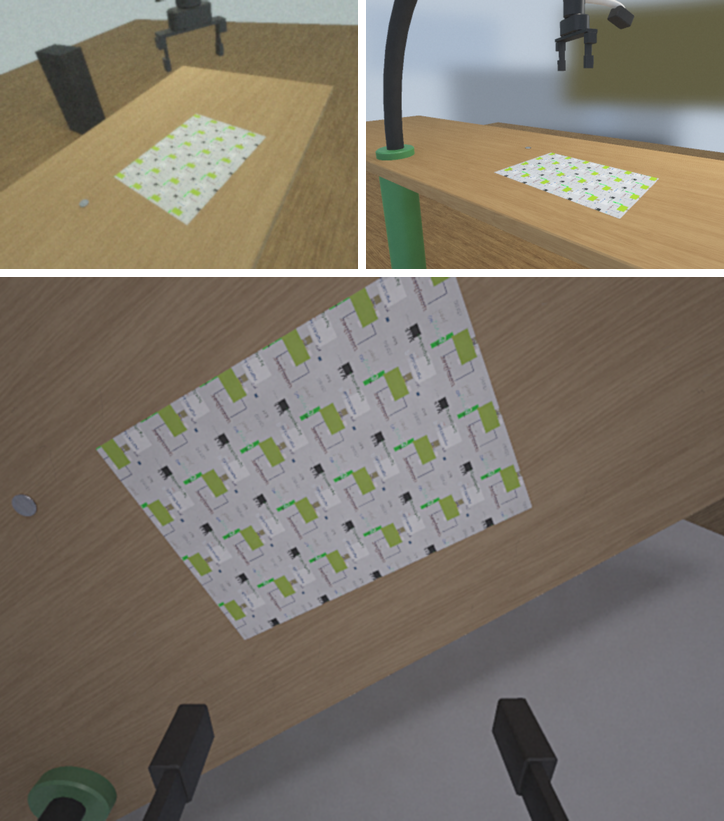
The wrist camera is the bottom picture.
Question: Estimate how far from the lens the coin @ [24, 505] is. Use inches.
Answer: Roughly 12.4 in.

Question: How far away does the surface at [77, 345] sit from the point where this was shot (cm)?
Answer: I'd say 27.2 cm.

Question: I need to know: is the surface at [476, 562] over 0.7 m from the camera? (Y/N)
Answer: N

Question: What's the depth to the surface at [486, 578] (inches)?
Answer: 14.4 in from the camera.

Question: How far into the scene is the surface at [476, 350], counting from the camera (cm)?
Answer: Approximately 28.6 cm.

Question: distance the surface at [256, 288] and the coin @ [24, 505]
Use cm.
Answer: roughly 25.7 cm

